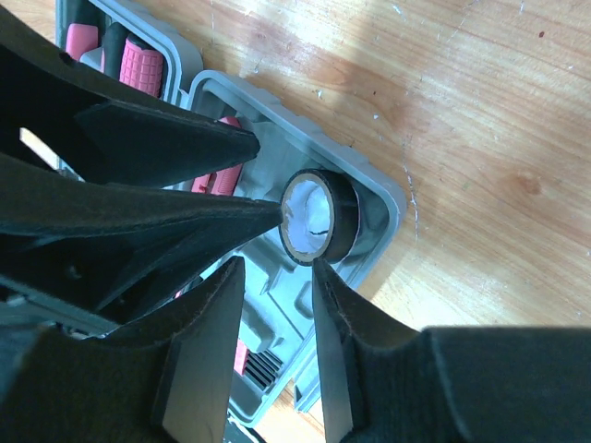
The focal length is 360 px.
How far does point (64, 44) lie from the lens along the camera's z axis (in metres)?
0.232

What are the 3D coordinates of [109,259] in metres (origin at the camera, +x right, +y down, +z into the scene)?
(-0.065, 0.014, 0.127)

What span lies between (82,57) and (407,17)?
204 millimetres

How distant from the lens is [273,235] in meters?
0.197

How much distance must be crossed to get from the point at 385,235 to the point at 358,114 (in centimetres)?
5.6

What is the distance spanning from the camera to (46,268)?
0.104m

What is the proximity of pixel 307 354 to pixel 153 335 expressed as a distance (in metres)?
0.129

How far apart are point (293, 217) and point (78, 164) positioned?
9.1 cm

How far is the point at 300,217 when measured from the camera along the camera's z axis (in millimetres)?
164

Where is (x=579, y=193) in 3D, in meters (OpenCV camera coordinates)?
(0.098, -0.009, 0.121)

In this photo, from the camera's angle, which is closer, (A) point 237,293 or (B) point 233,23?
(A) point 237,293

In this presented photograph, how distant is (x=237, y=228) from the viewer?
146mm

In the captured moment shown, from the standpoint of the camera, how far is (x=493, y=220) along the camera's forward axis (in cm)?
13.9

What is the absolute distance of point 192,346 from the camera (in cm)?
7.2

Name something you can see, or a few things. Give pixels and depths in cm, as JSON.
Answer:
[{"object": "case", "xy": [391, 197], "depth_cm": 13.5}]

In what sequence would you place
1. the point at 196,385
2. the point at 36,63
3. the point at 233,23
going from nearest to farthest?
the point at 196,385, the point at 36,63, the point at 233,23

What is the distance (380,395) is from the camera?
0.051 m

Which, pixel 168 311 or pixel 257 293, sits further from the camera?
pixel 257 293
